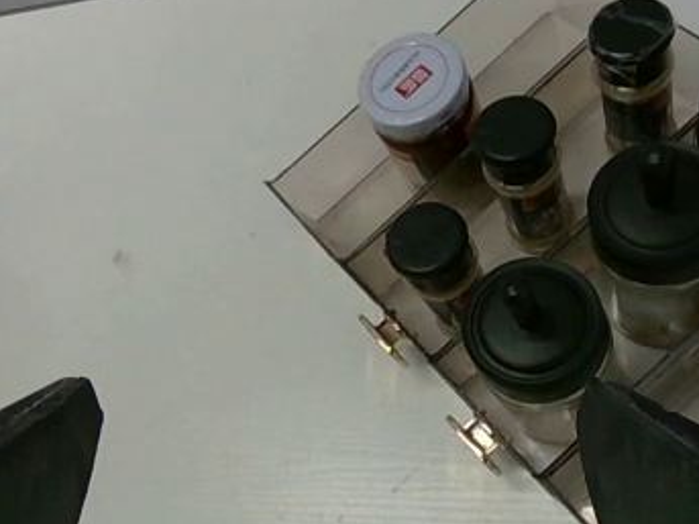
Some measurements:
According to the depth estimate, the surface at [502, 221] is 493 mm from the camera.
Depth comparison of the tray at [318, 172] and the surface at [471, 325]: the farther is the tray at [318, 172].
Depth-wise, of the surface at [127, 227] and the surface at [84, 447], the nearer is the surface at [84, 447].
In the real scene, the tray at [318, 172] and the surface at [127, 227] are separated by 173 mm, point to point.
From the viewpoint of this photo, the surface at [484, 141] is 397 mm away.
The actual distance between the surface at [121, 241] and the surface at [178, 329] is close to 95 mm.
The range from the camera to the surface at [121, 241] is 595 mm.
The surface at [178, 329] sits 545 mm from the camera.
